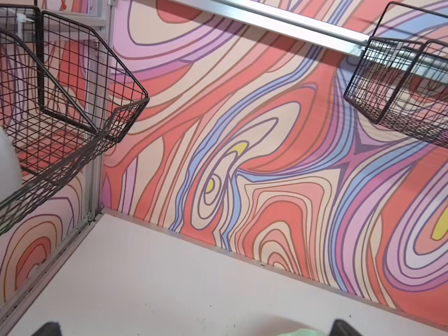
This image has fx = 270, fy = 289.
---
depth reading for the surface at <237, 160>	23 inches
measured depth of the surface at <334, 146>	23 inches
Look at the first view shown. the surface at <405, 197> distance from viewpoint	24 inches
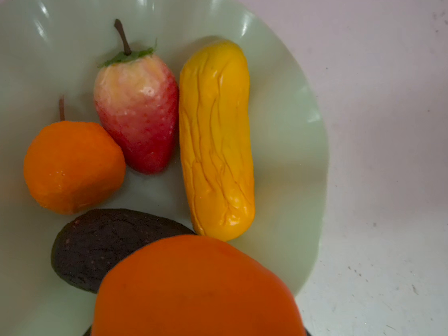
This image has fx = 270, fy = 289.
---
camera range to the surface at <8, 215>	6 inches
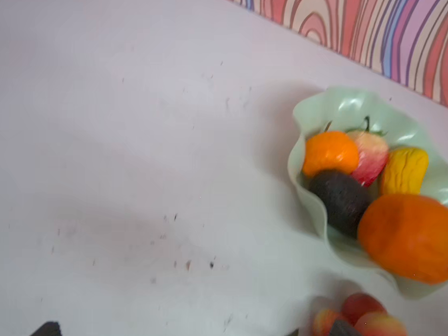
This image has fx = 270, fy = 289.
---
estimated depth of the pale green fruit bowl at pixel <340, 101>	14 inches
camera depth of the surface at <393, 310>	12 inches
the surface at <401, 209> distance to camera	10 inches
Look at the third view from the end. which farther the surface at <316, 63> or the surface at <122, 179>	The surface at <122, 179>
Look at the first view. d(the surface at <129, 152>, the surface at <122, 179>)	3 inches
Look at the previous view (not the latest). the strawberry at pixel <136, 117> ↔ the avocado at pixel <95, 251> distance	3 inches
